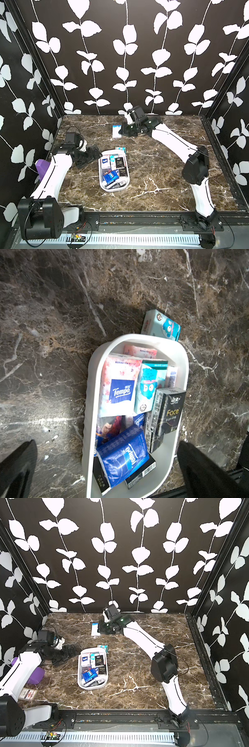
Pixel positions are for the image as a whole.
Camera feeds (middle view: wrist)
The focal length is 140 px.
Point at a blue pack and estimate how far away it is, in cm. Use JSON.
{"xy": [121, 455], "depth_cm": 19.5}
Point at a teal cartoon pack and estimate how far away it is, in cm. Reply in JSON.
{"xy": [148, 387], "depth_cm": 19.4}
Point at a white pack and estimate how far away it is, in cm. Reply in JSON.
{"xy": [120, 389], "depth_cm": 17.3}
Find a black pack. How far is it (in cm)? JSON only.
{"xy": [171, 410], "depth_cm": 20.1}
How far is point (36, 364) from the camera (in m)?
0.183
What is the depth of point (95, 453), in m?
0.210
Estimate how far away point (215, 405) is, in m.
0.425
